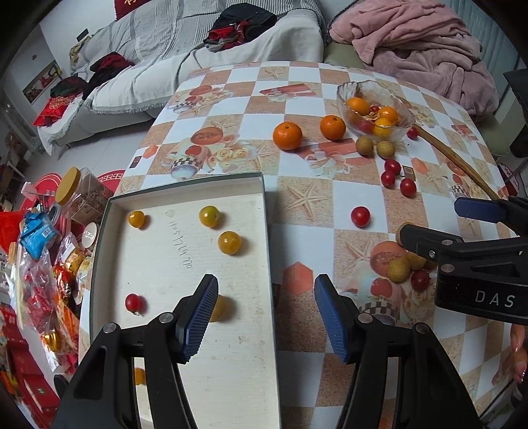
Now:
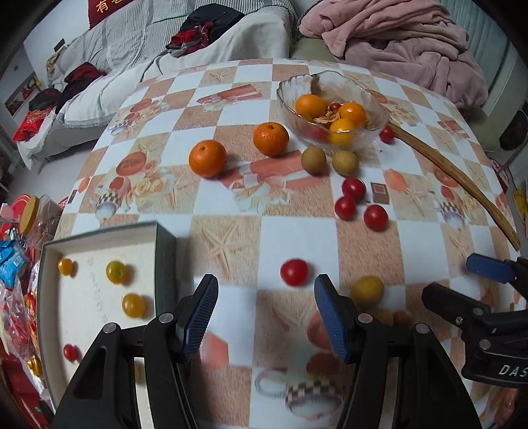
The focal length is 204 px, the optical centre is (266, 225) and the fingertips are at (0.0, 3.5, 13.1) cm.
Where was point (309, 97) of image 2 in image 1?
[357, 100]
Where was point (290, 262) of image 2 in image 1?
[358, 208]
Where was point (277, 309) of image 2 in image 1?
[348, 243]
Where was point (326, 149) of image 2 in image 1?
[371, 139]
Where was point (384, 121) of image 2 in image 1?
[411, 122]
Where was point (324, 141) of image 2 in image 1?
[370, 133]
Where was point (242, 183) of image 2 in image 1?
[314, 157]
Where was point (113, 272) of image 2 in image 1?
[210, 215]
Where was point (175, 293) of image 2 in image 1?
[269, 232]
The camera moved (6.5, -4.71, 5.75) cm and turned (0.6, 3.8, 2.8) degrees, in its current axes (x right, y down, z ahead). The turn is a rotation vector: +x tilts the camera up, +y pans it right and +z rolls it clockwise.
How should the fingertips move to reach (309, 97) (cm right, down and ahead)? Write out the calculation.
Same point in image 1: (357, 100)
Lens distortion: too large to triangulate
Estimated depth ≈ 20.2 cm
Right of the camera ≈ 5.1 cm
Down from the camera ≈ -15.1 cm
Offset = (right, down, depth) - fingertips = (5.1, -15.1, 20.2) - (0.0, 3.5, 13.1) = (5.1, -18.6, 7.1) cm
Between the fingers? no
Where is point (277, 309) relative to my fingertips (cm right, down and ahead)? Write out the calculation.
Same point in image 1: (348, 243)
Lens distortion: small
Corrected for the turn = (348, 243) rotated by (-0.6, -3.8, -2.8) degrees = (334, 241)
Shift in y = 241 - 309 = -68 px
Pixels from centre = 241 - 225 = 16 px
Depth = (focal length × move down - pixels from centre × move ahead) / shift = (204 × (-4.71) - 16 × 5.75) / (-68) = (-960.84 - 92) / (-68) = -1052.84 / (-68) = 15.5 cm
Right of the camera ≈ 0.9 cm
Down from the camera ≈ 6.7 cm
Offset = (right, down, depth) - fingertips = (0.9, 6.7, 15.5) - (0.0, 3.5, 13.1) = (0.9, 3.2, 2.4) cm
Between the fingers? no
